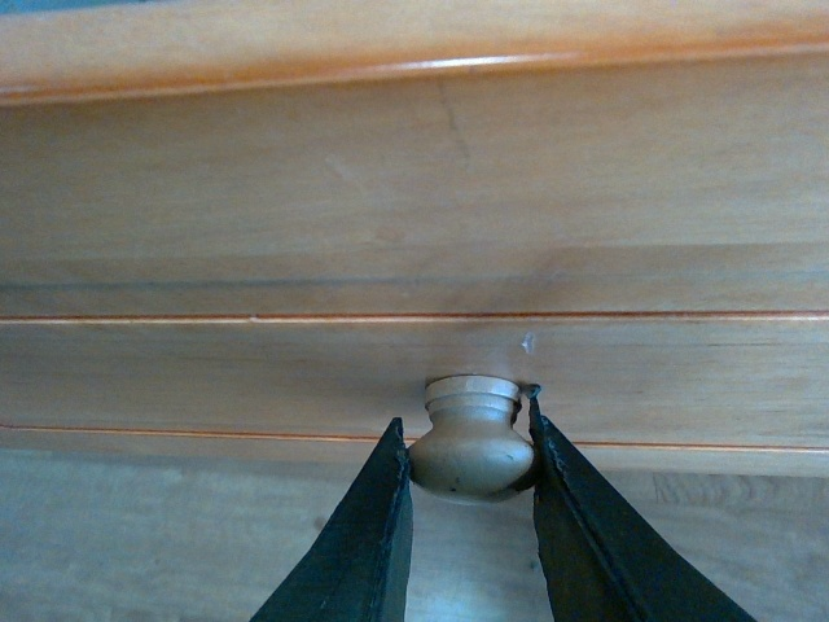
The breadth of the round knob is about 1.8 cm.
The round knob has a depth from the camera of 8.4 cm.
